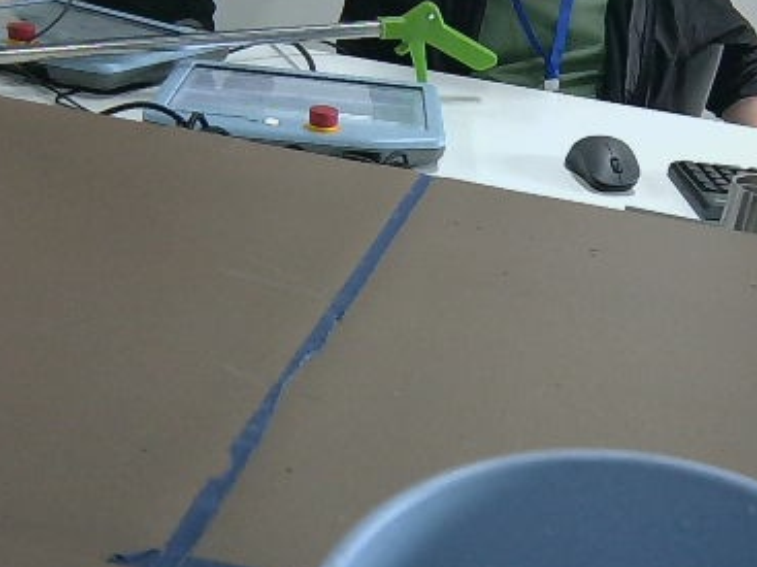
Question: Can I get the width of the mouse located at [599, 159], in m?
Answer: In reality, the mouse located at [599, 159] is 0.078 metres wide.

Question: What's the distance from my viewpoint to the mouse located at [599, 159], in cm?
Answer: The camera sees the mouse located at [599, 159] at a depth of 101.9 centimetres.

